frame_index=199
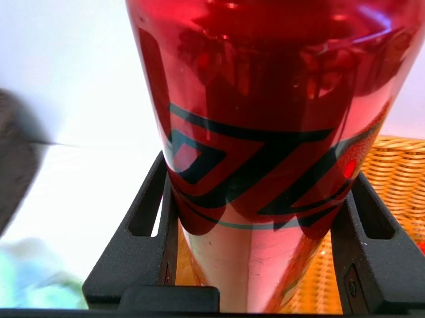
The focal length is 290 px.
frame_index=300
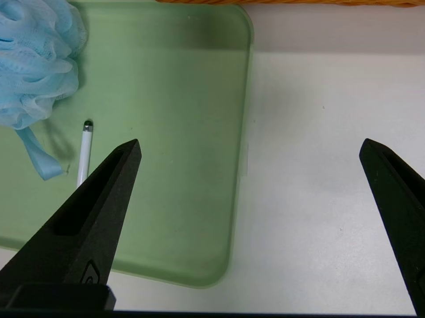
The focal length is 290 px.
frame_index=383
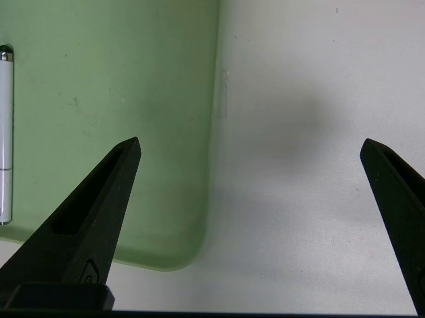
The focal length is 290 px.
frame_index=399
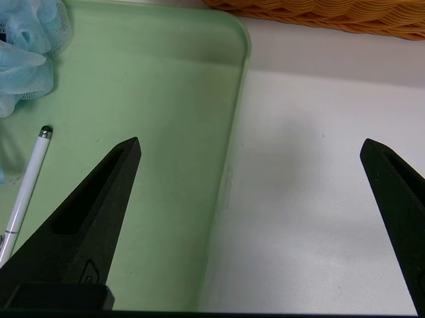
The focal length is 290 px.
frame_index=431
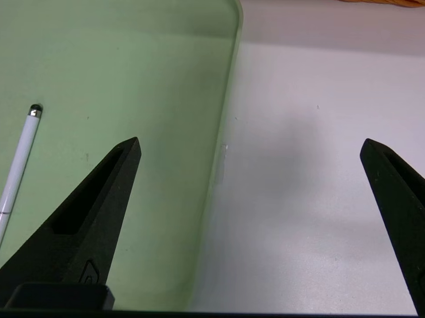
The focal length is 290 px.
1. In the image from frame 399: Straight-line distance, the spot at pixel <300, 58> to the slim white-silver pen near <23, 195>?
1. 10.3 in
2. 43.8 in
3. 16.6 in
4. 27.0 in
1.
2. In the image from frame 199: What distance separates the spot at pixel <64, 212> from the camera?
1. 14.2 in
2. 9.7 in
1.
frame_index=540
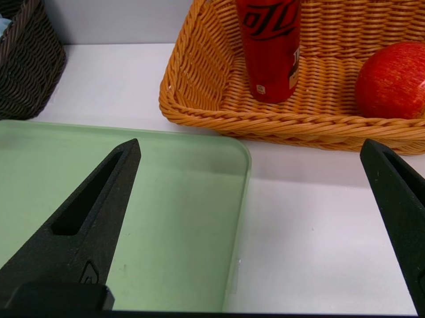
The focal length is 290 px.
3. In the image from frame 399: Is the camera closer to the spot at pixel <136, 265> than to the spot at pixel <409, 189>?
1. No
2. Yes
1.
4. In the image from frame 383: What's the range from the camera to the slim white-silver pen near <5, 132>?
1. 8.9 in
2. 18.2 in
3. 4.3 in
1.
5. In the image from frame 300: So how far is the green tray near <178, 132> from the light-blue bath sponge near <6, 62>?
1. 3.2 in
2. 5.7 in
2.
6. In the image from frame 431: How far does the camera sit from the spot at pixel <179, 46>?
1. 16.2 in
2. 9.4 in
2.
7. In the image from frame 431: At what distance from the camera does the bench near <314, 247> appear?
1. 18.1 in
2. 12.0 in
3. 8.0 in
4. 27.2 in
3.
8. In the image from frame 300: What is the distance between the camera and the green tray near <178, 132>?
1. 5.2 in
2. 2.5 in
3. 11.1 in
3.
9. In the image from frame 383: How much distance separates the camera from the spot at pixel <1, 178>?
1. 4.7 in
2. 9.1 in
2.
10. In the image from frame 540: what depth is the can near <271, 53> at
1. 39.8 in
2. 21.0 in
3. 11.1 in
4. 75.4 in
3.
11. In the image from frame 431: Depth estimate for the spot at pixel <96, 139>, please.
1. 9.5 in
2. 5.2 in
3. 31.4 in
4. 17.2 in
1.
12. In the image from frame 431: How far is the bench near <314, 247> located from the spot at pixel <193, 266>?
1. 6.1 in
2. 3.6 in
2.
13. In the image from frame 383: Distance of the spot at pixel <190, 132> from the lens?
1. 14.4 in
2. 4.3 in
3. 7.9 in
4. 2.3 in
3.
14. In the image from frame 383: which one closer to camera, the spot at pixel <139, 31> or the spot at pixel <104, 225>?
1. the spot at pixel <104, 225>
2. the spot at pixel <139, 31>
1.
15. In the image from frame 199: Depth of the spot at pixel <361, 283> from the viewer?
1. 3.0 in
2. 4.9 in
1.
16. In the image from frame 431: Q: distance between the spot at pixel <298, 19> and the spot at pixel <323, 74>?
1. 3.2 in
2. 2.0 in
2.
